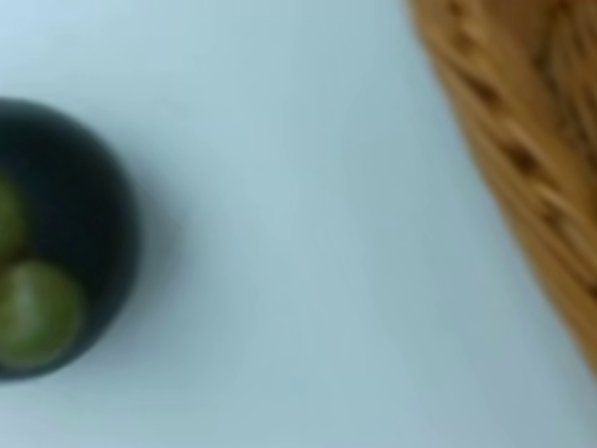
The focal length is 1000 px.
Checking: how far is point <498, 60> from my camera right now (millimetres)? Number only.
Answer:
203
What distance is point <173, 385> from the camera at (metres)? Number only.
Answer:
0.261
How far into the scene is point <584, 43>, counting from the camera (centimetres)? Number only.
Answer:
26.7
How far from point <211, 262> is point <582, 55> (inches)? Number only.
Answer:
4.4
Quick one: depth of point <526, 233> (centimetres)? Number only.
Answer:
20.9
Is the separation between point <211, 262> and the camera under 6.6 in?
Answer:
No
